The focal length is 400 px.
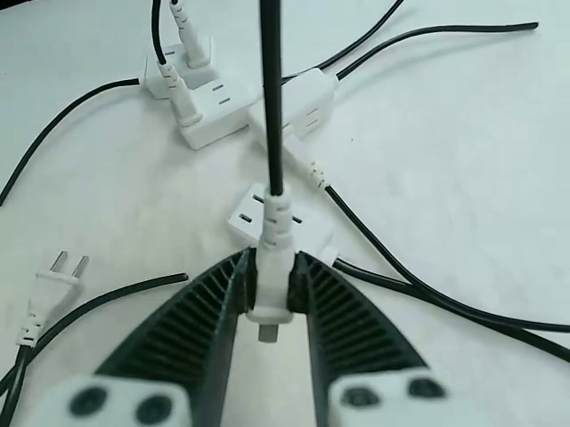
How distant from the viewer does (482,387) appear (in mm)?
170

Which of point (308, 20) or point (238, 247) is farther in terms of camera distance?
point (308, 20)

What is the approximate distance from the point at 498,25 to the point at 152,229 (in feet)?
0.791

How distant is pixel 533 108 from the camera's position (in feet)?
0.720

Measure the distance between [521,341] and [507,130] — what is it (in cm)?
11.0

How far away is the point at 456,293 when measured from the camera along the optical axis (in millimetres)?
187

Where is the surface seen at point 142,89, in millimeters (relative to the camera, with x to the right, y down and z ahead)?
(-104, -85, 276)

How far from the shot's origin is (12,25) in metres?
0.334

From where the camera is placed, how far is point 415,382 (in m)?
0.078

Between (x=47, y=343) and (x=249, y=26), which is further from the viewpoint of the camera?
(x=249, y=26)

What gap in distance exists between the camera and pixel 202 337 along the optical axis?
0.094 m

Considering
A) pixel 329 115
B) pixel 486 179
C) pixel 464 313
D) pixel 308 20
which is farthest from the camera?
pixel 308 20

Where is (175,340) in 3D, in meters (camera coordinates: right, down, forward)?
(-0.027, 0.029, 0.092)

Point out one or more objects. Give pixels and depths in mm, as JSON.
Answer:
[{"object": "loose two-prong plug", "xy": [53, 277], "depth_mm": 227}, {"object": "small white outlet socket", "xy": [248, 214], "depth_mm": 196}, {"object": "white two-prong plug", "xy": [273, 241], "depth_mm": 125}]

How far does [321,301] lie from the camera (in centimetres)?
11.0

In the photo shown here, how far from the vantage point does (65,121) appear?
0.276 m

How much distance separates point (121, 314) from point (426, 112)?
0.200 metres

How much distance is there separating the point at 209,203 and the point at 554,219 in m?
0.177
